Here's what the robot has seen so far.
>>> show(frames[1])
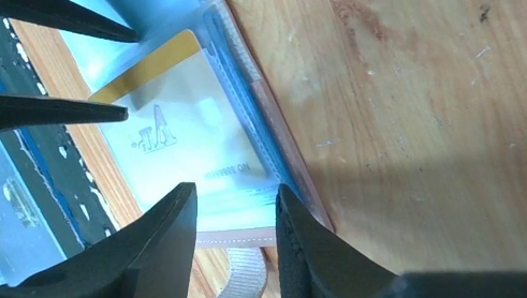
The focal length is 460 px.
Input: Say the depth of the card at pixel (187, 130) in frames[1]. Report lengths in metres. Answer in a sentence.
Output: It's about 0.162 m away.
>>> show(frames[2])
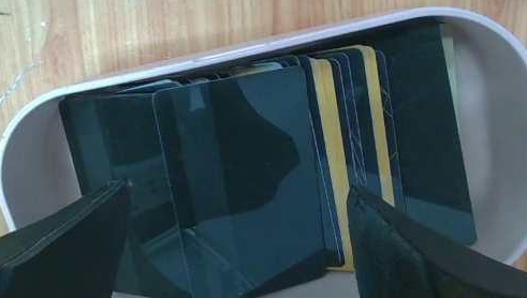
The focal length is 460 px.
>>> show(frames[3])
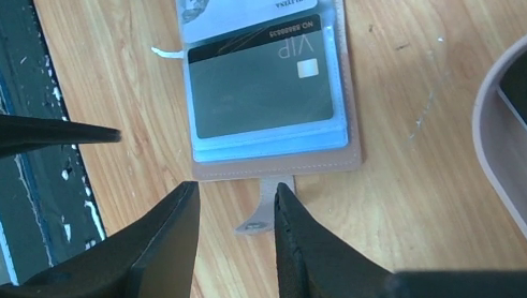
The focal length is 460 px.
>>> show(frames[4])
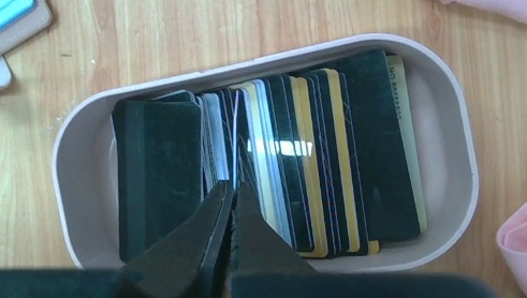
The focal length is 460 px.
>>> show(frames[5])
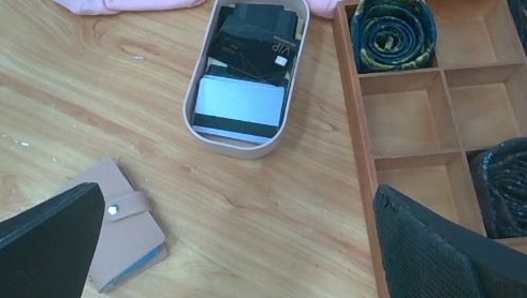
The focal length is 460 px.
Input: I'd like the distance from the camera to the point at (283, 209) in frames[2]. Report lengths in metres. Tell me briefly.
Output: Depth: 0.176 m.
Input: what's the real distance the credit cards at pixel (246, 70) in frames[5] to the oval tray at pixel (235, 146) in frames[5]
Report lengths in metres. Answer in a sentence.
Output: It comes to 0.088 m.
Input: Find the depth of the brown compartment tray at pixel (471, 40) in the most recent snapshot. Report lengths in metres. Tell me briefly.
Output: Roughly 0.508 m from the viewpoint.
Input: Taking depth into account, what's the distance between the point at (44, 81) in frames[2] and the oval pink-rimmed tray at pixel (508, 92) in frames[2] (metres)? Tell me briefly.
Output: Straight line: 0.183 m.
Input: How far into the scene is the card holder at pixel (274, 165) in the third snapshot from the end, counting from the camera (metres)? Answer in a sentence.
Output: The card holder at pixel (274, 165) in the third snapshot from the end sits about 0.258 m away.
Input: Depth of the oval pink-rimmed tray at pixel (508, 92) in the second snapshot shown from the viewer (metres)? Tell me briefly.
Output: About 0.162 m.
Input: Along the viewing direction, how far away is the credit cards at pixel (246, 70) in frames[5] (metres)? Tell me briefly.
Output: 0.473 m or so.
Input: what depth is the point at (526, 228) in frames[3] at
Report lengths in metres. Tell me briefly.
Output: Depth: 0.164 m.
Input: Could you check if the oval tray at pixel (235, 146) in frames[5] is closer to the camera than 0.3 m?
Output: Nope
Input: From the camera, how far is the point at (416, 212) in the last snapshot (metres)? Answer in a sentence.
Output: I'd say 0.116 m.
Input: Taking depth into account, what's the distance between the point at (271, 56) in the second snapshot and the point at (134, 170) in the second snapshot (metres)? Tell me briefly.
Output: Looks like 0.065 m.
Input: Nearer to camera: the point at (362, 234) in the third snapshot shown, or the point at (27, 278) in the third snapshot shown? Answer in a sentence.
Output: It's the point at (362, 234) in the third snapshot shown.
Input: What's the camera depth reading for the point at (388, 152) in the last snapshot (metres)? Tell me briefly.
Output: Roughly 0.469 m.
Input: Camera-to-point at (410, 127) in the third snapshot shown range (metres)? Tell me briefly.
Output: Approximately 0.224 m.
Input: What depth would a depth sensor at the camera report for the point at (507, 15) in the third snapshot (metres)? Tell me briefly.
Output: Roughly 0.199 m from the viewpoint.
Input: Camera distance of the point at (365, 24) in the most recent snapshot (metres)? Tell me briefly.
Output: Depth: 0.468 m.
